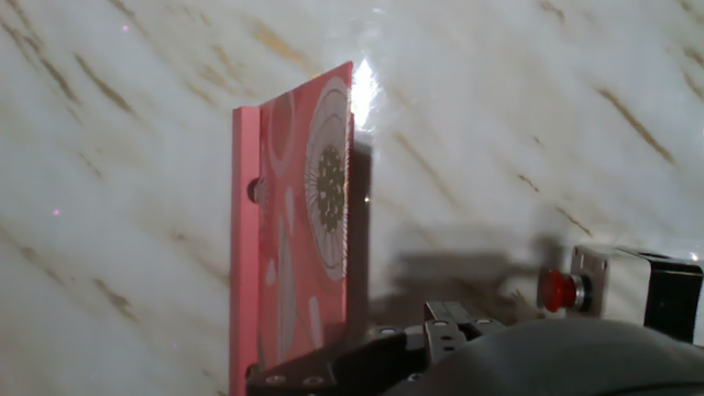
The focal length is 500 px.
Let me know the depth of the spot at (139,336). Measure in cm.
around 45.0 centimeters
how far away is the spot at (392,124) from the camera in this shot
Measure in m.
around 0.431 meters
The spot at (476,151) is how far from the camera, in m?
around 0.431 meters
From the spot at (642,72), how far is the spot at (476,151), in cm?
around 15.3 centimeters
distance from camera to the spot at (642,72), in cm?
around 42.2 centimeters
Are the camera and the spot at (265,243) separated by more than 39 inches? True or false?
false
